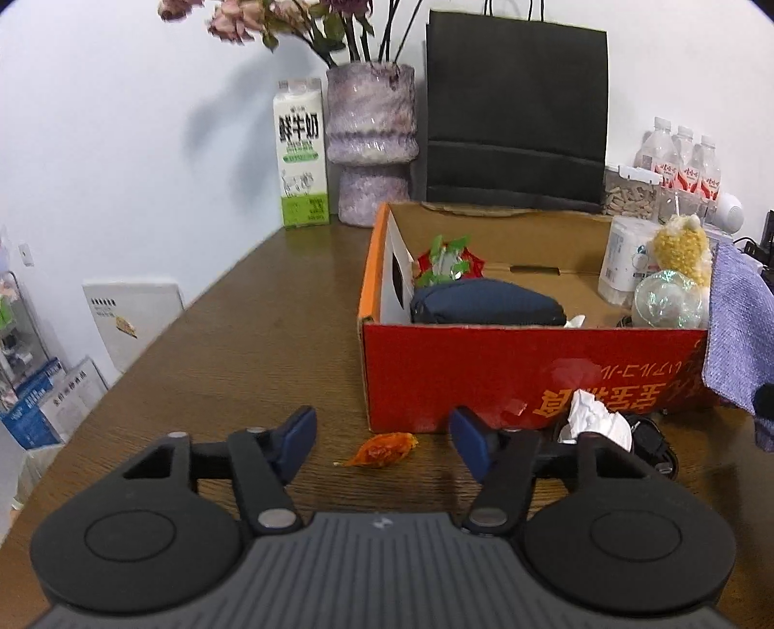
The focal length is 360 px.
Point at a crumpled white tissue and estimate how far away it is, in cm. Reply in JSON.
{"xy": [598, 419], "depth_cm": 14.6}
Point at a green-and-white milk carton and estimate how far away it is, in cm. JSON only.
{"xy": [300, 155], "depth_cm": 48.9}
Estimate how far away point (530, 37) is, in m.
0.345
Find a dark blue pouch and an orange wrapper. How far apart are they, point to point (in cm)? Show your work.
Dark blue pouch: pixel (484, 303), depth ≈ 17.7 cm
Orange wrapper: pixel (385, 449), depth ≈ 17.0 cm
Offset across the image ≈ 8.8 cm
Depth offset = 17.7 − 17.0 = 0.7 cm
Straight-line distance = √(offset across the image² + depth offset²) = √(8.8² + 0.7²) = 8.8 cm
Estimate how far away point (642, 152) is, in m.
0.462
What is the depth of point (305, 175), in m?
0.506
